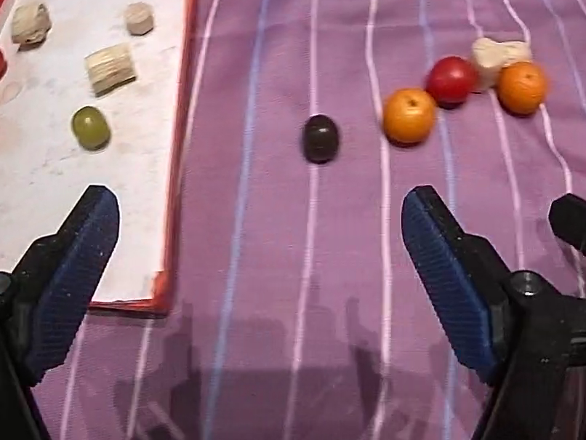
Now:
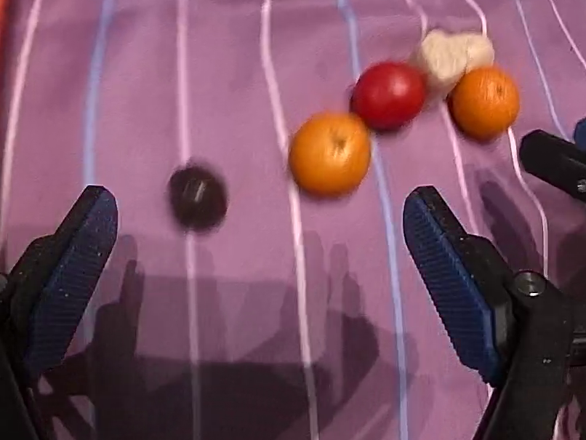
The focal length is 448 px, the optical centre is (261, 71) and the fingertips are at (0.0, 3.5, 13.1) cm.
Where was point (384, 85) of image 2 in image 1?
[445, 72]
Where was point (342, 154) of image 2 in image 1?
[414, 111]
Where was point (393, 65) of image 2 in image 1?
[453, 58]
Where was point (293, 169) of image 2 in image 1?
[384, 126]
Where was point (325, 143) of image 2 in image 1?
[402, 103]
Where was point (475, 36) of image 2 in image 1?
[518, 43]
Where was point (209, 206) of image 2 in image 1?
[327, 142]
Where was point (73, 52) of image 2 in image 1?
[238, 54]
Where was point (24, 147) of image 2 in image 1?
[203, 112]
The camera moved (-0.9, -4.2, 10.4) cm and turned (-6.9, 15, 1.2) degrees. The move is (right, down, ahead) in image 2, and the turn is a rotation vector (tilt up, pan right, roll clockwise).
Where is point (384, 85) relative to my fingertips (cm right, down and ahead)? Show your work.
In image 1: (445, 72)
Lens distortion: small
Corrected for the turn = (445, 72) rotated by (6.9, -15, -1.2) degrees = (319, 17)
Parallax in y = 17 - 85 = -68 px
Pixels from centre = 17 - 71 = -54 px
Depth = (focal length × move down - pixels from centre × move ahead) / parallax = (448 × (-4.2) - (-54) × 10.4) / (-68) = (-1881.6 - (-561.6)) / (-68) = -1320 / (-68) = 19.4 cm
Right of the camera ≈ 5.5 cm
Down from the camera ≈ 0.6 cm
Offset = (right, down, depth) - fingertips = (5.5, 0.6, 19.4) - (0.0, 3.5, 13.1) = (5.5, -2.9, 6.3) cm
Between the fingers? no
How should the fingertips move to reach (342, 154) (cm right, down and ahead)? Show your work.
In image 1: (414, 111)
Lens distortion: small
Corrected for the turn = (414, 111) rotated by (6.9, -15, -1.2) degrees = (291, 54)
Parallax in y = 54 - 154 = -100 px
Pixels from centre = 54 - 71 = -17 px
Depth = (focal length × move down - pixels from centre × move ahead) / parallax = (448 × (-4.2) - (-17) × 10.4) / (-100) = (-1881.6 - (-176.8)) / (-100) = -1704.8 / (-100) = 17.0 cm
Right of the camera = (x - centre x) × depth / focal length = (342 - 261) × 17.0 / 448 = 3.1 cm
Down from the camera = (y - centre y) × depth / focal length = (154 - 71) × 17.0 / 448 = 3.1 cm
Offset = (right, down, depth) - fingertips = (3.1, 3.1, 17.0) - (0.0, 3.5, 13.1) = (3.1, -0.4, 3.9) cm
Between the fingers? no
